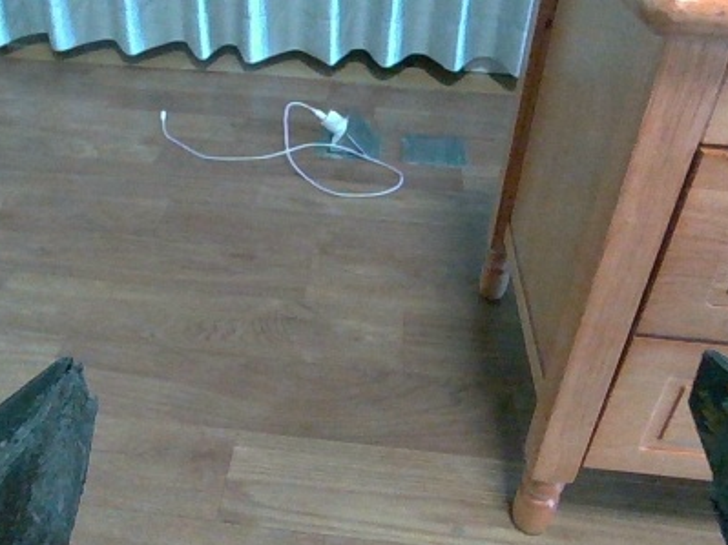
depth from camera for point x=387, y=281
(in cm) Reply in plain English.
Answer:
Point x=387, y=281 lies at roughly 103.8 cm from the camera.
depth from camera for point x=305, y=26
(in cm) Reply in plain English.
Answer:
Point x=305, y=26 lies at roughly 157.8 cm from the camera.
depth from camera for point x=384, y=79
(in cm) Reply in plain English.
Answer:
Point x=384, y=79 lies at roughly 163.1 cm from the camera.
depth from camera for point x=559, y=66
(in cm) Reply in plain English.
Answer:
Point x=559, y=66 lies at roughly 69.1 cm from the camera.
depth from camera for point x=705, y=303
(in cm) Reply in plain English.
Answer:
Point x=705, y=303 lies at roughly 52.9 cm from the camera.
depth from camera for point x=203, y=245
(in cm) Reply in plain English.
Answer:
Point x=203, y=245 lies at roughly 106.8 cm from the camera.
